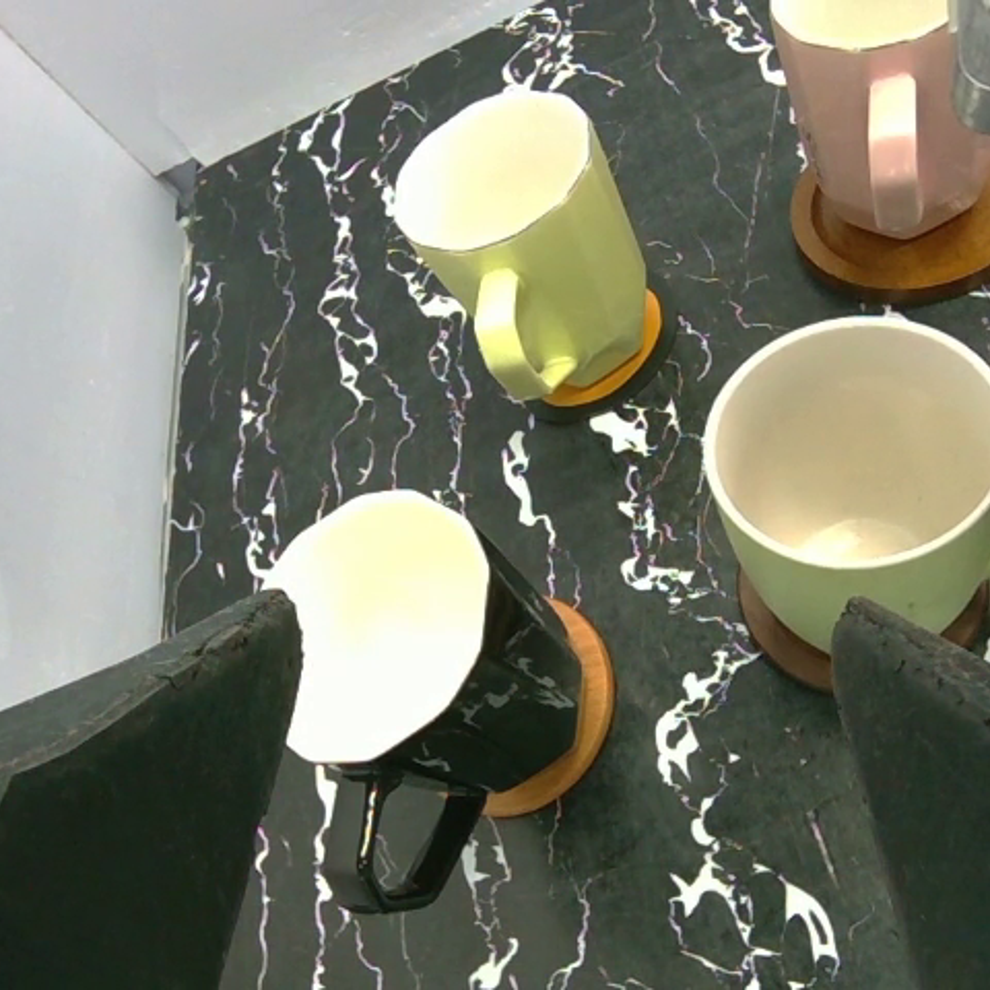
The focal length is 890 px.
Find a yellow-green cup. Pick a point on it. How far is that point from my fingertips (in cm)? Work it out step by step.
Where the fingertips would meet: pixel (563, 610), depth ≈ 14.9 cm
Yellow-green cup: pixel (512, 221), depth ≈ 33.4 cm
Forward = object depth − fingertip depth = 33.4 − 14.9 = 18.5 cm
Right of the fingertips ≈ -2.2 cm
Down from the fingertips ≈ -12.3 cm
Total distance = √(forward² + right² + down²) = √(18.5² + (-2.2)² + (-12.3)²) = 22.3 cm
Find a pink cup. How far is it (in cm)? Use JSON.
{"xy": [900, 159], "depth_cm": 29.0}
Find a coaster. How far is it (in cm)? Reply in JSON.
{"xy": [925, 269], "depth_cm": 37.5}
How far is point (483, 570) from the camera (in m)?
0.25
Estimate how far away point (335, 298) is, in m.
0.52
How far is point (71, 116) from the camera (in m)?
0.60
